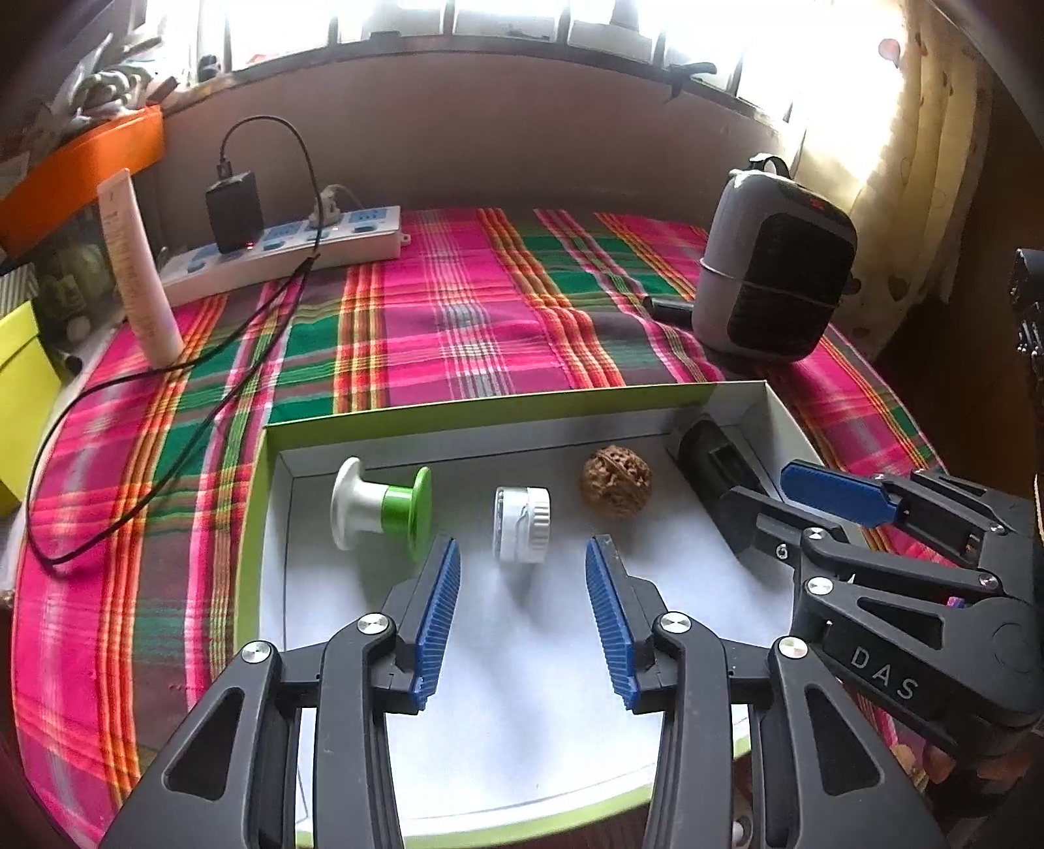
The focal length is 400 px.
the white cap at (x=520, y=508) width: 1.9 cm
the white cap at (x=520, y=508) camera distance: 13.5 cm
